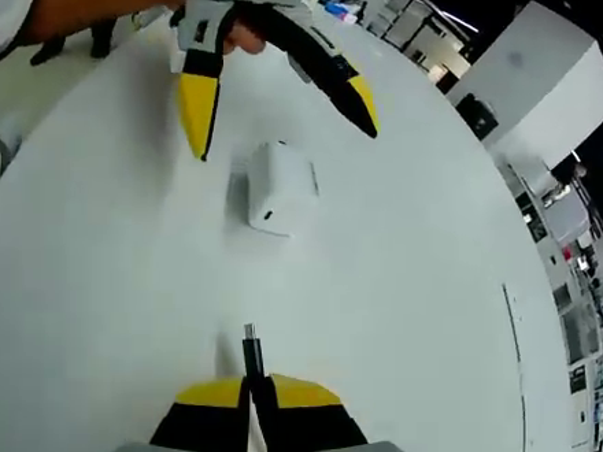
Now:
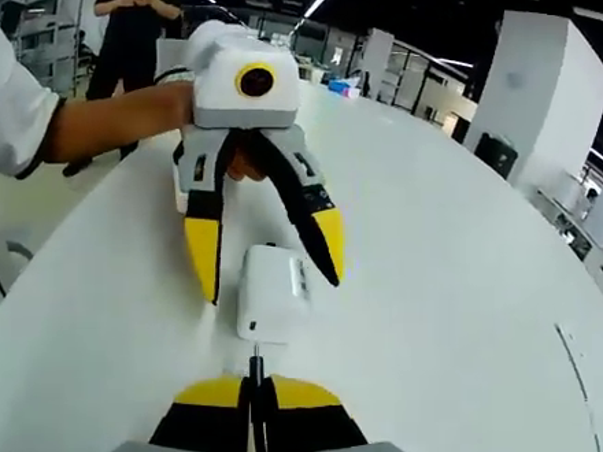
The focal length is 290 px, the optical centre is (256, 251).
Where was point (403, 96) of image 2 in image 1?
[395, 34]
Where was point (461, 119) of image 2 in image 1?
[450, 73]
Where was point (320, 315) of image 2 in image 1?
[314, 214]
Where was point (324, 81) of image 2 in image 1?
[321, 1]
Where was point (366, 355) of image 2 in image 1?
[351, 257]
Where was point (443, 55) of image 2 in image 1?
[449, 11]
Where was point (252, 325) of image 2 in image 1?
[268, 214]
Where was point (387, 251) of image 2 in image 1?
[371, 171]
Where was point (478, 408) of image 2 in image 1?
[435, 328]
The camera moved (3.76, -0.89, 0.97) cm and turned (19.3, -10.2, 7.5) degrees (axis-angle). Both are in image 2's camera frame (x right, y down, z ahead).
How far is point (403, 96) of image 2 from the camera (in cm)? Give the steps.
Same point in image 1: (395, 34)
Lens distortion: too large to triangulate
Depth by eye ≈ 539.8 cm
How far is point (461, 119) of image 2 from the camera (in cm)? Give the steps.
Same point in image 1: (450, 73)
Lens distortion: too large to triangulate
Depth by eye ≈ 277.6 cm
